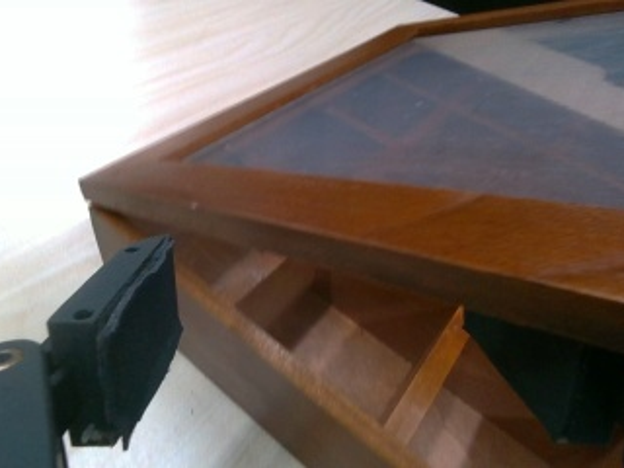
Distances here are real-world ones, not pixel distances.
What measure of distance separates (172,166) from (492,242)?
11.1cm

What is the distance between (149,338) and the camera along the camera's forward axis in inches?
3.06

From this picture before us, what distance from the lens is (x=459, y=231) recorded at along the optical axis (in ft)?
0.258

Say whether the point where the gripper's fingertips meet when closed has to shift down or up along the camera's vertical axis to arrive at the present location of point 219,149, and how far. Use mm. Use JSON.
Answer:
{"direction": "up", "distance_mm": 44}

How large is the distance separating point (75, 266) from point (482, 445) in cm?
19.4

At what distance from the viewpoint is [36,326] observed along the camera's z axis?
0.561ft

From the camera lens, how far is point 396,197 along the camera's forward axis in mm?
92

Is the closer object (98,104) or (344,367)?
(344,367)

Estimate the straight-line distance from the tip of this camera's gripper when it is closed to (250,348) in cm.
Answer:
3.8

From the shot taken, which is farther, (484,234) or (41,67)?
(41,67)

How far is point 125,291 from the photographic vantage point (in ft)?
0.241

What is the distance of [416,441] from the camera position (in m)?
0.167

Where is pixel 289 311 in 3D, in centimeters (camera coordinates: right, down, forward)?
(-1.1, 3.6, 19.8)

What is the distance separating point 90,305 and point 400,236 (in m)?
0.056

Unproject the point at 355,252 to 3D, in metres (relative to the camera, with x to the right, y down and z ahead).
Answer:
(0.008, 0.004, 0.083)

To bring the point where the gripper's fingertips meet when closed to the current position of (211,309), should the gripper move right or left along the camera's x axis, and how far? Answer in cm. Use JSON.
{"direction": "left", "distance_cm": 3.4}

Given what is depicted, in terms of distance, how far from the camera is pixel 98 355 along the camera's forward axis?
0.063m

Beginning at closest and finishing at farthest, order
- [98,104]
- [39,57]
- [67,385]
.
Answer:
[67,385]
[98,104]
[39,57]

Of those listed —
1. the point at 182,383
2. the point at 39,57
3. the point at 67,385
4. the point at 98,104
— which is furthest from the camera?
the point at 39,57

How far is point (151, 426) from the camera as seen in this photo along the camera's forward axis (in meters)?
0.155

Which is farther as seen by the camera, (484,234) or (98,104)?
(98,104)

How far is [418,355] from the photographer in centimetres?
18.5

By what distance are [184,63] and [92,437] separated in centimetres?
33.3

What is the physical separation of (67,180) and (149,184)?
12.9 cm

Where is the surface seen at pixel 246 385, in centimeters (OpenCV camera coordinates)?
(-2.3, 5.3, 14.8)

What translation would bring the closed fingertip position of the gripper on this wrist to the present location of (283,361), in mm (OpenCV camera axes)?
(-10, 31, 13)

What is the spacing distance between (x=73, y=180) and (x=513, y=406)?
24.3 cm
